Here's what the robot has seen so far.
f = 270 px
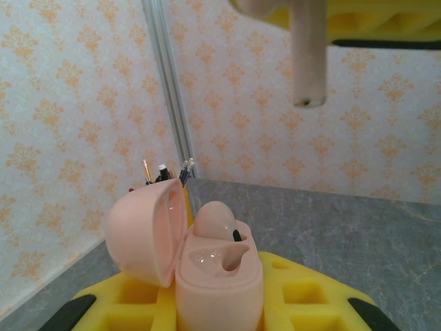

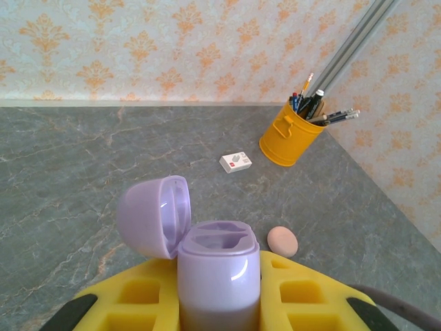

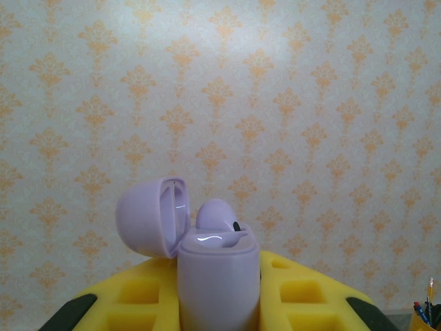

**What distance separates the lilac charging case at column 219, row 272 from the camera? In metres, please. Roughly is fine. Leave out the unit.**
0.06

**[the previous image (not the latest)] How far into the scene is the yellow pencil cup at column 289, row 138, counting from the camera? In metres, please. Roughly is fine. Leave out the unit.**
0.52

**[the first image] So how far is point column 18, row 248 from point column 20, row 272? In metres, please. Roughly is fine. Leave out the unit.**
0.04

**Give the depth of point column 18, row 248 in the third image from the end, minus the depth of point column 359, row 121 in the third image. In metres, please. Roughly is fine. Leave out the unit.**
-0.10

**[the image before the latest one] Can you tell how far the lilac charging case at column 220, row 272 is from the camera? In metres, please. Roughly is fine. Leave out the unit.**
0.06

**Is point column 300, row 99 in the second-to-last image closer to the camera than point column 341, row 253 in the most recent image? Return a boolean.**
True

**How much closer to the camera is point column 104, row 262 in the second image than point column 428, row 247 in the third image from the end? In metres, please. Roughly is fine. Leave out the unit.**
0.12

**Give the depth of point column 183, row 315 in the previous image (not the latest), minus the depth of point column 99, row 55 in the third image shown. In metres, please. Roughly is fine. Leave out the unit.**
-0.40

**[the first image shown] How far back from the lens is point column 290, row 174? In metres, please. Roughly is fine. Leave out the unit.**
0.72

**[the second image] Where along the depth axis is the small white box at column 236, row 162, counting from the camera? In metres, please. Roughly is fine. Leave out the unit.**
0.49

